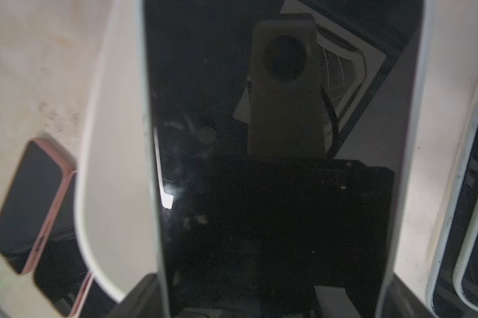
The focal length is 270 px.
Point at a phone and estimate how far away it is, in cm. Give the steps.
Position in the image: (45, 169)
Endpoints: (8, 262), (55, 146)
Apparent size = √((55 − 8)² + (262 − 146)²) = 125 px
True size ≈ 16.0 cm
Depth = focal length × true size ÷ apparent size = 270 × 16.0 ÷ 125 = 34.6 cm
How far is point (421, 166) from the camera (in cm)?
20.0
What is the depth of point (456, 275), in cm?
17.4
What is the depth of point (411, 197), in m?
0.202
